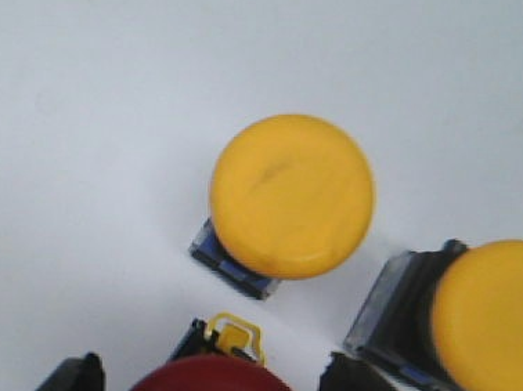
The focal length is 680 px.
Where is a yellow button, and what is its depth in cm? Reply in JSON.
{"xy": [292, 189], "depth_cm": 15.6}
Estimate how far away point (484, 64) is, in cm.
24.2
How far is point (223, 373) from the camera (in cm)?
11.5
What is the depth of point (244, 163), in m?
0.156
